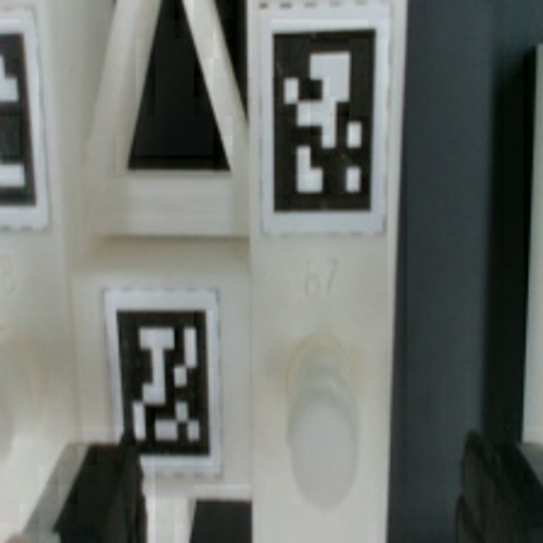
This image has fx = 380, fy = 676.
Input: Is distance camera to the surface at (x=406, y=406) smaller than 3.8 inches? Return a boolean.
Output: False
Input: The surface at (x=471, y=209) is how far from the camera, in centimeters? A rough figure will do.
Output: 17 centimeters.
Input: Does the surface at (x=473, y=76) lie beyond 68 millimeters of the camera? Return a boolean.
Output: True
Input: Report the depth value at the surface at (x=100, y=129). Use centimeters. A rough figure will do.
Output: 9 centimeters.
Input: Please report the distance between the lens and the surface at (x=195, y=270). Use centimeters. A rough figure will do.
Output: 8 centimeters.
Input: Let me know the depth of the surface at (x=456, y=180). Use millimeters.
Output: 173 millimeters.
